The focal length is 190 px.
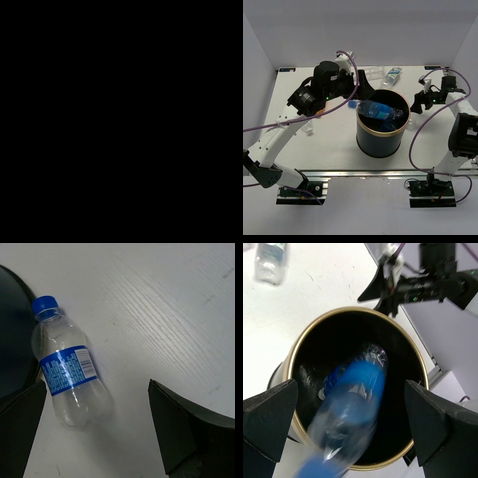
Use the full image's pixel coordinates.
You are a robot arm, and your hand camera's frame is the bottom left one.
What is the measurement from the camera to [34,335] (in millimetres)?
215

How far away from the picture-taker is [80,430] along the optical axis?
0.250m

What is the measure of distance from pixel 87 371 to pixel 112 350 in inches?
2.09

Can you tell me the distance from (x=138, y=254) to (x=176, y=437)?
0.221m

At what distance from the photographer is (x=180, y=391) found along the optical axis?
230mm

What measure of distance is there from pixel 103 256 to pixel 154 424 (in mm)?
215

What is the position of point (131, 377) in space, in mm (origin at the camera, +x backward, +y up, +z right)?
(-240, -22, 17)

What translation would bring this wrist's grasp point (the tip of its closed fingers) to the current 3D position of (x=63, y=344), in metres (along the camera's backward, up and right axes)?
(-0.051, 0.036, -0.041)

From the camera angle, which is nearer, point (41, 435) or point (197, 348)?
point (197, 348)

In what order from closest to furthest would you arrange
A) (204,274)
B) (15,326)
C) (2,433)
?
1. (2,433)
2. (15,326)
3. (204,274)

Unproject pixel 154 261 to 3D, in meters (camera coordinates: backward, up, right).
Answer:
(-0.235, 0.119, 0.044)

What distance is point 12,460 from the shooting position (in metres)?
0.092

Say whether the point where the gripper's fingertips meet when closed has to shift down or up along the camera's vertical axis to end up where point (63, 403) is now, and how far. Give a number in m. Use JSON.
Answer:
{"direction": "down", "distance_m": 0.027}

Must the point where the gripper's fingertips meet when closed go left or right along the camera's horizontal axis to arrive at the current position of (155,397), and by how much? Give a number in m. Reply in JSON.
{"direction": "right", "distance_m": 0.042}

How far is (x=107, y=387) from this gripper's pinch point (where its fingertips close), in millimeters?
98

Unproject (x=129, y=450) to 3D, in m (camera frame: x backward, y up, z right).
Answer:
(-0.240, -0.113, 0.015)

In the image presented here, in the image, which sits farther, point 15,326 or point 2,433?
point 15,326

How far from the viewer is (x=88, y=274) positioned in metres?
0.250

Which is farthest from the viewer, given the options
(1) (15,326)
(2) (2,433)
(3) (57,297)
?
(3) (57,297)

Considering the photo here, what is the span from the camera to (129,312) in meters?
0.241

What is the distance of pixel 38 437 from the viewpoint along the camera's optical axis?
0.860 ft

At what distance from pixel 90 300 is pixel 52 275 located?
0.219 feet

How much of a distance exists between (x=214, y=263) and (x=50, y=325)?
19.8 centimetres

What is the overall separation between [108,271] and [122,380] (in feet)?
0.457

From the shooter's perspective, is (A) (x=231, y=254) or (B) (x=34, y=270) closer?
(A) (x=231, y=254)

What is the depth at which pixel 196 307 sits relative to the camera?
227mm

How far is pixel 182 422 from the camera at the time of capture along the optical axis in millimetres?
88
